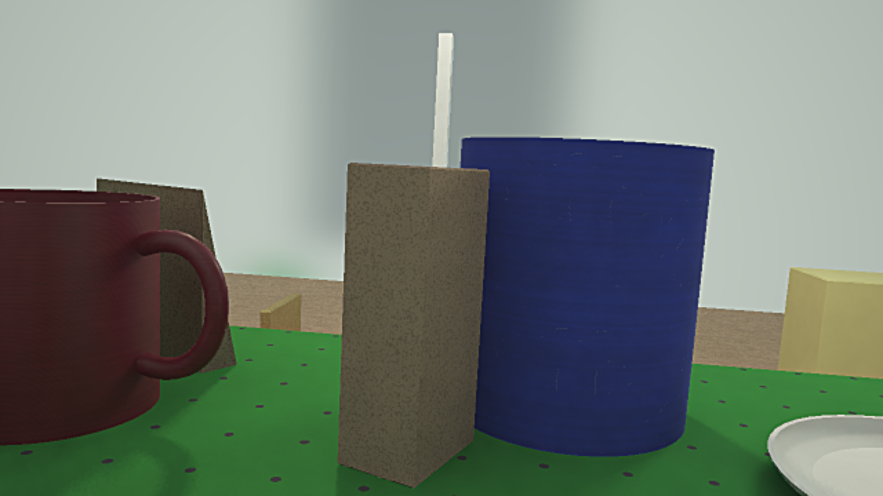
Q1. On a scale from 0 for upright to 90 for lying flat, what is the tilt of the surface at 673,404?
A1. ~1°

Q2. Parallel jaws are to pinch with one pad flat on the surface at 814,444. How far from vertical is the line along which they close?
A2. ~19°

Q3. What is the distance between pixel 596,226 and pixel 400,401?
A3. ~10 centimetres

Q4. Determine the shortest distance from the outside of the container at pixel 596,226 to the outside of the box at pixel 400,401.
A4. ~1 centimetre

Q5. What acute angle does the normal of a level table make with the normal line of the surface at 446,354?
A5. ~90°

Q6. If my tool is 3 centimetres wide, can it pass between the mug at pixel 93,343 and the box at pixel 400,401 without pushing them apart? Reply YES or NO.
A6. YES

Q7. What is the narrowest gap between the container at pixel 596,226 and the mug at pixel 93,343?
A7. ~10 centimetres

